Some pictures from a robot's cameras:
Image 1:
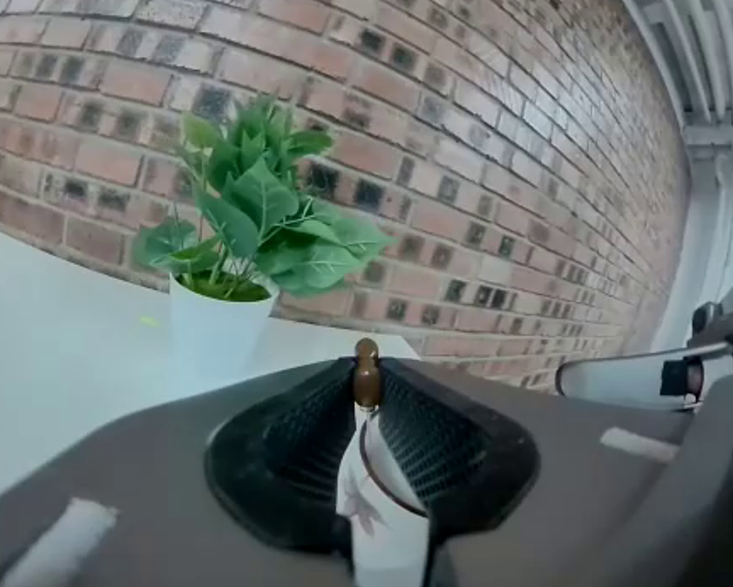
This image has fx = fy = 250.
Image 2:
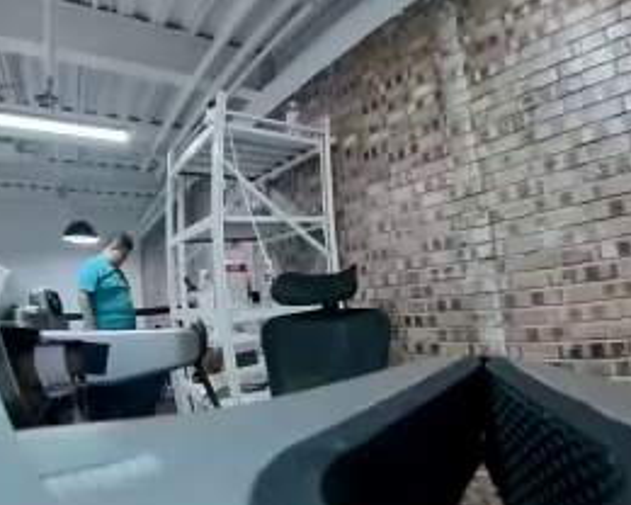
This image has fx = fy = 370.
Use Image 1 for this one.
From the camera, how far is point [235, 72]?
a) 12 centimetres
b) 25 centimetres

b

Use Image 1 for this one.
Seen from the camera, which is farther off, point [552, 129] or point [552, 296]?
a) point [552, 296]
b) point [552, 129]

a

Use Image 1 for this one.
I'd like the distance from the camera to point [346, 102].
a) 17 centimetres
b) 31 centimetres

b

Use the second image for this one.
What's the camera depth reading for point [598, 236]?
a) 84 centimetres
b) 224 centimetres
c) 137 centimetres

a

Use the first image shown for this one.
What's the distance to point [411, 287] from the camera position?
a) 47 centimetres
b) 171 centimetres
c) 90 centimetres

a

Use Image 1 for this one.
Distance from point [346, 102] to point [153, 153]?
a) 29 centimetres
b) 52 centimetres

a

